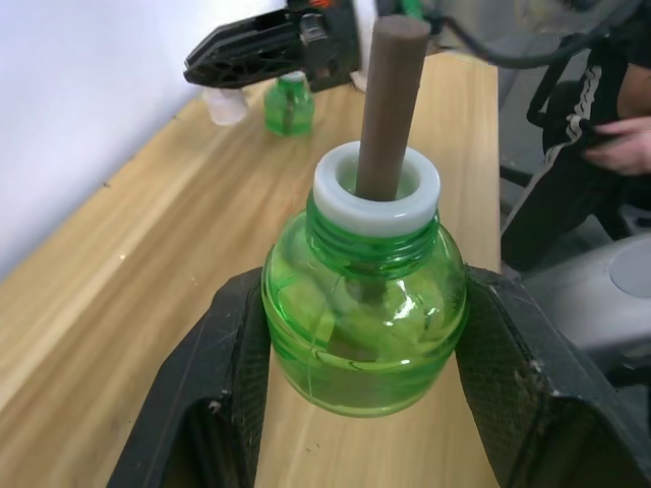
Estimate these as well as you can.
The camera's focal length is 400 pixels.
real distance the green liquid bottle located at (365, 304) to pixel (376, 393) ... 2.1cm
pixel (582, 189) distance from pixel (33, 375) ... 106.0cm
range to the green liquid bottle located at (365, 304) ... 7.0cm
